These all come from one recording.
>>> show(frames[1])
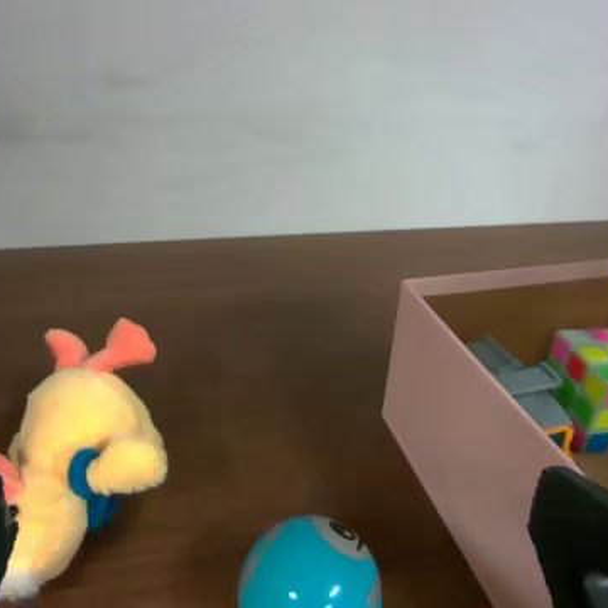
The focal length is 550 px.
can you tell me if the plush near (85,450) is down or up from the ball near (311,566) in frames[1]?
up

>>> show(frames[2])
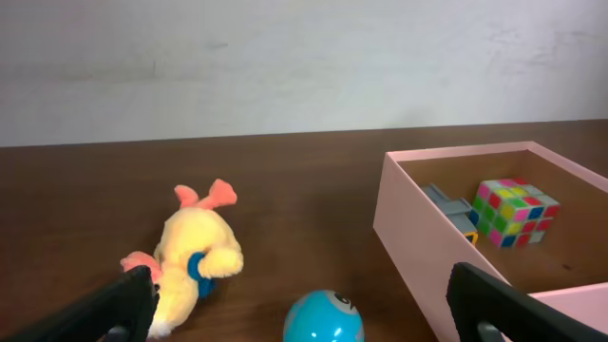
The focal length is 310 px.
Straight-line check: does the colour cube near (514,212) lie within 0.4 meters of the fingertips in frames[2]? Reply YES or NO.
YES

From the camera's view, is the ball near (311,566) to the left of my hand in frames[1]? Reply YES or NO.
NO

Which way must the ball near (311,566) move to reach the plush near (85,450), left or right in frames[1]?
left

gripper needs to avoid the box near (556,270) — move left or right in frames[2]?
left

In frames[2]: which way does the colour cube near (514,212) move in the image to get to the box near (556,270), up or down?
down

